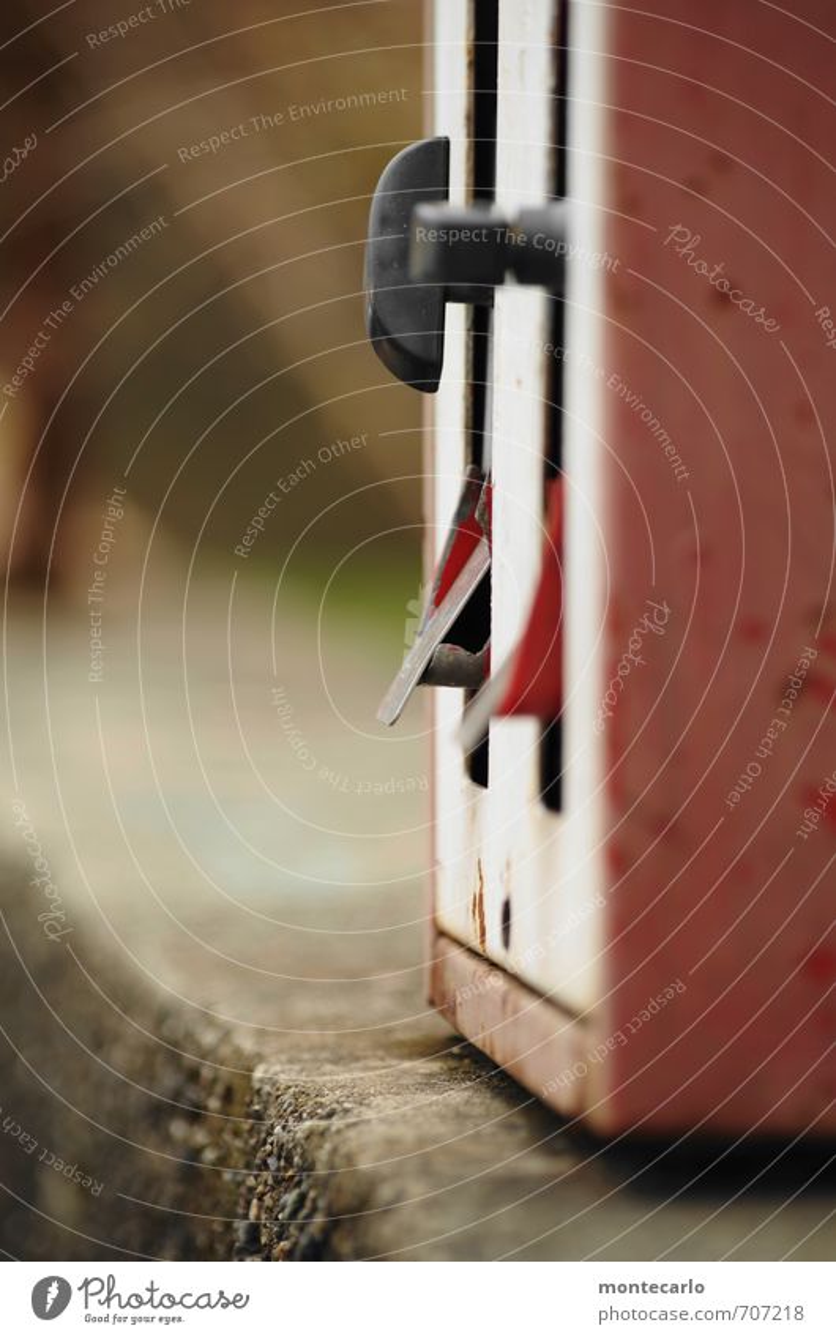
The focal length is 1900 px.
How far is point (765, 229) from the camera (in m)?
0.262
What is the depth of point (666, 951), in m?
0.262
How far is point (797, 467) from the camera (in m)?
0.264
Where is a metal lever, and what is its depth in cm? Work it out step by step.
Pixel: (450, 606)
Edge pixels: (393, 723), (485, 483)
Size in the image = sqrt((485 - 393)^2 + (723 - 483)^2) = 257 px
Real size ≈ 4.0 cm
Distance = focal length * real size / size in the image = 1900 * 4.0 / 257 = 29.6 cm
